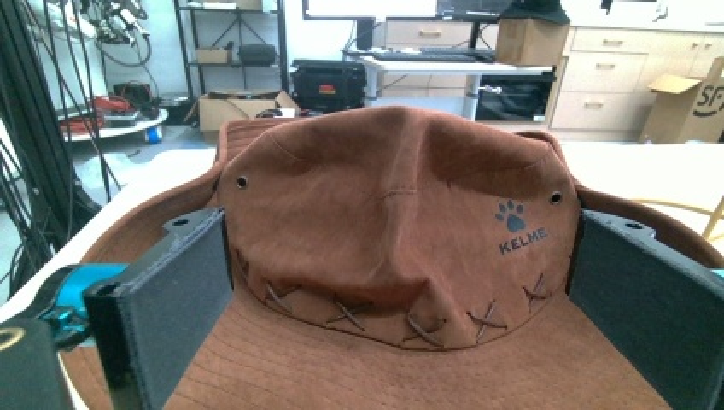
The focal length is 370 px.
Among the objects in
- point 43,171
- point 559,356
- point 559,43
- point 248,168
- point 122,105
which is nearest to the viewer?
point 559,356

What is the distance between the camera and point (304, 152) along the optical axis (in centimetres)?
21.7

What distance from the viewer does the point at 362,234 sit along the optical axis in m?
0.19

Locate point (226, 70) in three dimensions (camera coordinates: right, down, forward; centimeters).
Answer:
(-110.4, -109.0, 299.8)

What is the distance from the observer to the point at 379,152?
7.64 inches

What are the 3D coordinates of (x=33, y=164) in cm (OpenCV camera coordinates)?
(-88.0, -10.8, 98.4)

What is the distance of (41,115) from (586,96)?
10.662 feet

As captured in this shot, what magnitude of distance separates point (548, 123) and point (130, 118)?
307.4cm

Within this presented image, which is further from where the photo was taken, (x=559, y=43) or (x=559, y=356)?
(x=559, y=43)

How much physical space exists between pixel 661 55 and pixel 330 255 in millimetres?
3604

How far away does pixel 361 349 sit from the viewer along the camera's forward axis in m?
0.18

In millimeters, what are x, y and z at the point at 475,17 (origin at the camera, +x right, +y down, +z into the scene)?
(563, -930, 1832)

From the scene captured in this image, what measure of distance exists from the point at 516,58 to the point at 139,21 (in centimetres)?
255.6

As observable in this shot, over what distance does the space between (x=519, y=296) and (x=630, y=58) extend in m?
3.38

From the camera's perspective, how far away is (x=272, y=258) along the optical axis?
204 mm

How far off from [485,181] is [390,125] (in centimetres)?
6.5

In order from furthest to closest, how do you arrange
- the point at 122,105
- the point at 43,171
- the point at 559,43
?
the point at 122,105 > the point at 559,43 > the point at 43,171

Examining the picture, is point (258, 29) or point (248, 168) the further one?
point (258, 29)

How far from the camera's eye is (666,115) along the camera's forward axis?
274.9 centimetres

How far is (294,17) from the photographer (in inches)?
117.80

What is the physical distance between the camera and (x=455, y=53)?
1.76 m

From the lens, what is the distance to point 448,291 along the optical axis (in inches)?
7.25
